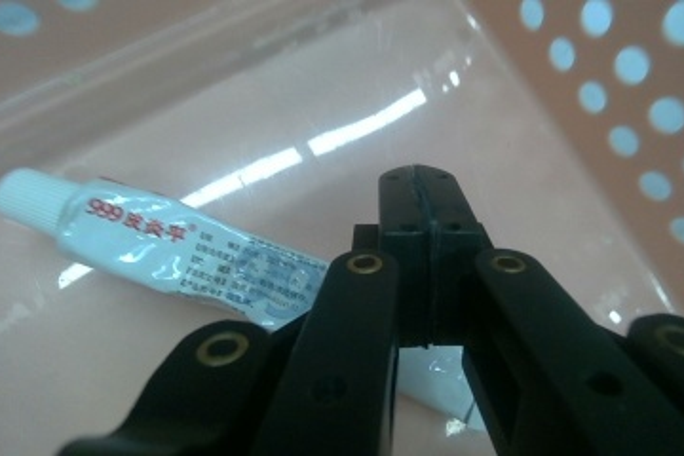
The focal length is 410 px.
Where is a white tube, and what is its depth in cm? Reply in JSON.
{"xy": [179, 246], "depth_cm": 10.1}
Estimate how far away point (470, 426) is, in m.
0.12
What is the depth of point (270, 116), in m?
0.13
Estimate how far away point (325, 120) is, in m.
0.13
